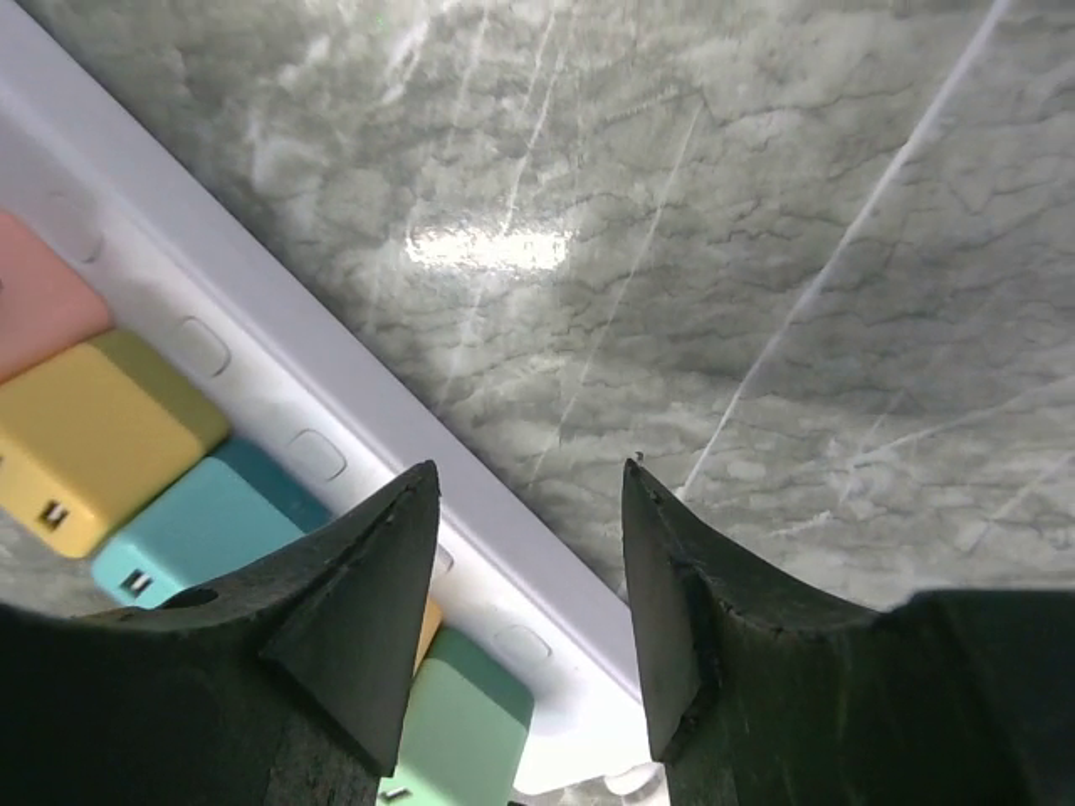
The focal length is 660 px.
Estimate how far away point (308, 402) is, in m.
0.17
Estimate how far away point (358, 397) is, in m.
0.18
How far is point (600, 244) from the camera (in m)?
0.16
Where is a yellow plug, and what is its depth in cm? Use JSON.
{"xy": [103, 423], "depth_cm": 15.6}
